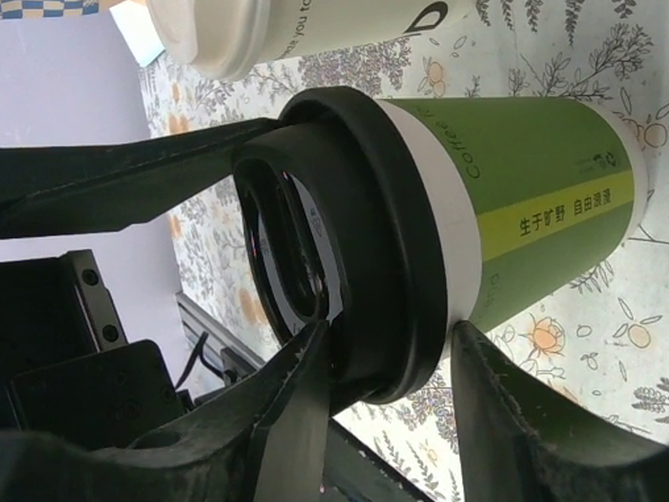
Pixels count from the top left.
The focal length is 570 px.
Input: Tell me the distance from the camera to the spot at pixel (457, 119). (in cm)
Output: 15.0cm.
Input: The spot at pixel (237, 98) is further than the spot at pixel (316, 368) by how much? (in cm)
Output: 37.1cm.
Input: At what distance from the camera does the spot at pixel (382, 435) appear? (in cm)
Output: 41.1cm.
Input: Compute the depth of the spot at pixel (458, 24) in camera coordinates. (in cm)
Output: 25.0cm.
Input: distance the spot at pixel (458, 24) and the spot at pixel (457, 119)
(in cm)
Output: 12.2cm.
